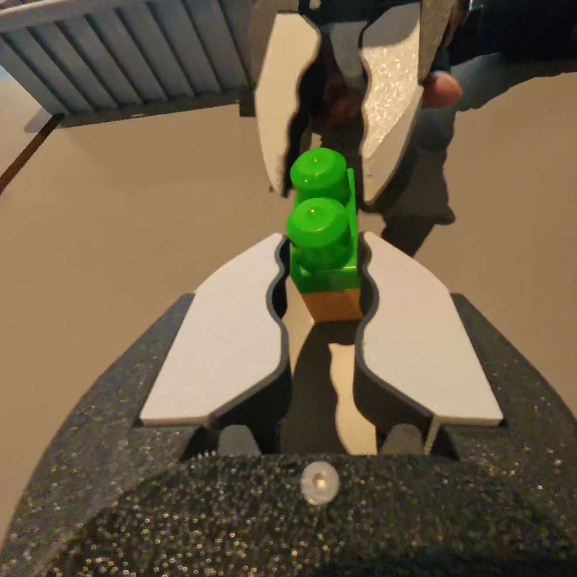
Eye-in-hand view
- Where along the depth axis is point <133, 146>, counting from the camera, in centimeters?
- 34 cm.
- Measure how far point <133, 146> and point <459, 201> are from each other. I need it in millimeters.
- 315 mm.
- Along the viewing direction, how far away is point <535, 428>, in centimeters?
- 6 cm.
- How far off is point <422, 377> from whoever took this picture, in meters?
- 0.07 m.
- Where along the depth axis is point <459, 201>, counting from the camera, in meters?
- 0.20 m.
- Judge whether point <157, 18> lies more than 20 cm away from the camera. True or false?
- True.
